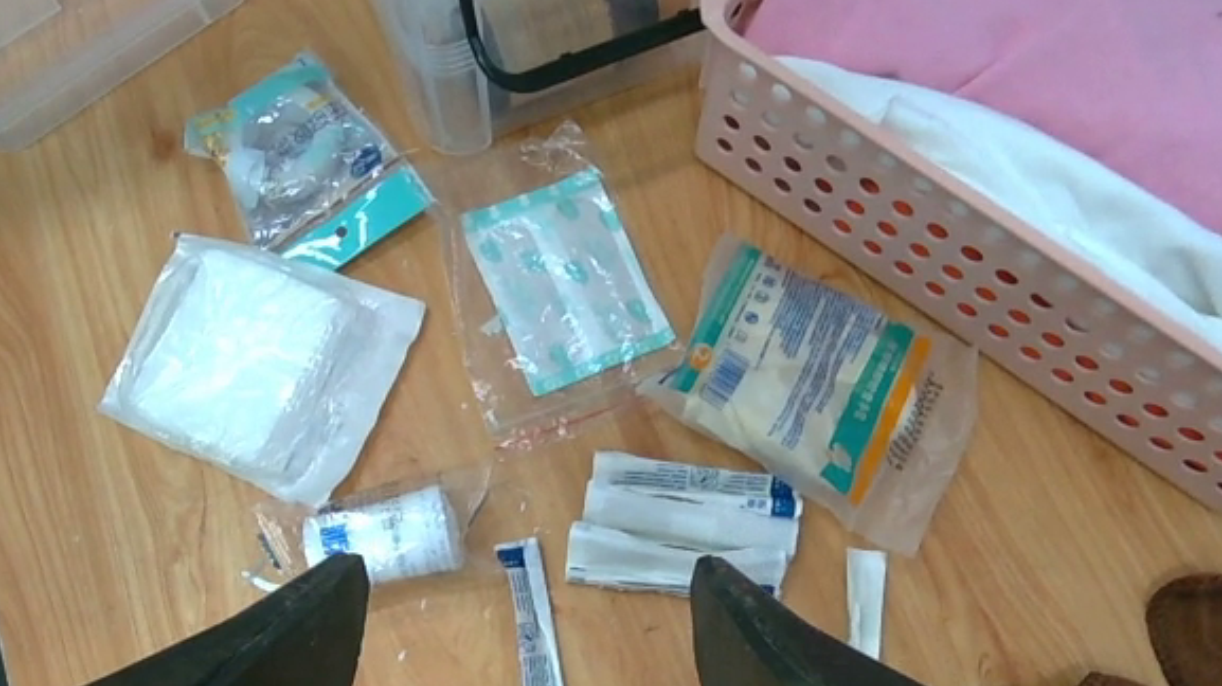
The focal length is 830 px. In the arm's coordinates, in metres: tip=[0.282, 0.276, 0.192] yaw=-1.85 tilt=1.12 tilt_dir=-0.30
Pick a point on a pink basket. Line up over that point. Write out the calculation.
Pink basket: at (1140, 377)
Where the gripper would land: (528, 631)
Error right in the image ≈ 0.219 m
Error up in the image ≈ 0.086 m
Image right, in the arm's axes = (cos(yaw), sin(yaw)) = (cos(-1.85), sin(-1.85)) = (-0.276, -0.961)
Image up, in the arm's axes = (-sin(yaw), cos(yaw)) = (0.961, -0.276)
Move = error right × image right + error up × image up = 0.219 × (-0.276, -0.961) + 0.086 × (0.961, -0.276) = (0.022, -0.234) m
New position = tip + move = (0.282, 0.276) + (0.022, -0.234) = (0.304, 0.042) m
Length of the move = √(0.022² + (-0.234)²) = 0.235 m
Lined up already (within 0.02 m)? 0.235 ≥ 0.02, so no
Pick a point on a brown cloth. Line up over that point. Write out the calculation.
Brown cloth: at (1195, 612)
Where the gripper would land: (528, 631)
Error right in the image ≈ 0.259 m
Error up in the image ≈ 0.005 m
Image right, in the arm's axes = (cos(yaw), sin(yaw)) = (cos(-1.85), sin(-1.85)) = (-0.276, -0.961)
Image up, in the arm's axes = (-sin(yaw), cos(yaw)) = (0.961, -0.276)
Move = error right × image right + error up × image up = 0.259 × (-0.276, -0.961) + 0.005 × (0.961, -0.276) = (-0.067, -0.250) m
New position = tip + move = (0.282, 0.276) + (-0.067, -0.250) = (0.215, 0.026) m
Length of the move = √((-0.067)² + (-0.250)²) = 0.259 m
Lined up already (within 0.02 m)? 0.259 ≥ 0.02, so no
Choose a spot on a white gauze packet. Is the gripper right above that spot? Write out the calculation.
White gauze packet: at (263, 358)
Where the gripper would land: (528, 631)
Error right in the image ≈ -0.108 m
Error up in the image ≈ 0.106 m
Image right, in the arm's axes = (cos(yaw), sin(yaw)) = (cos(-1.85), sin(-1.85)) = (-0.276, -0.961)
Image up, in the arm's axes = (-sin(yaw), cos(yaw)) = (0.961, -0.276)
Move = error right × image right + error up × image up = -0.108 × (-0.276, -0.961) + 0.106 × (0.961, -0.276) = (0.132, 0.075) m
New position = tip + move = (0.282, 0.276) + (0.132, 0.075) = (0.414, 0.351) m
Length of the move = √(0.132² + 0.075²) = 0.152 m
Lined up (within 0.02 m)? 0.152 ≥ 0.02, so no
